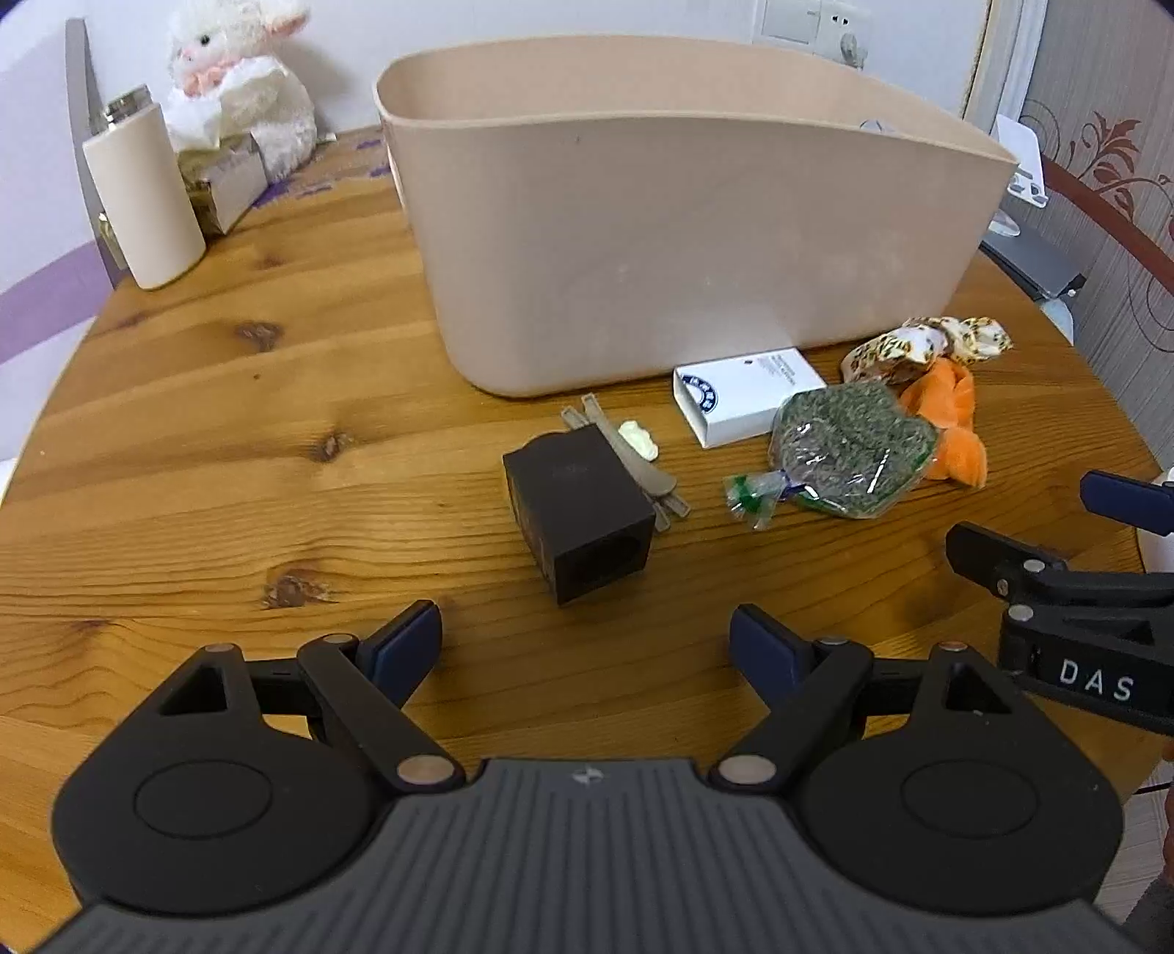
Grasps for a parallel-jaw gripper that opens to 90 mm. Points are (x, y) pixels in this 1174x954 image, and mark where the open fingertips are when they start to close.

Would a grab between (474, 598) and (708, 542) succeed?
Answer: Yes

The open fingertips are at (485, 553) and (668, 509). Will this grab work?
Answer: Yes

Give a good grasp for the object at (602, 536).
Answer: [[451, 561], [698, 500]]

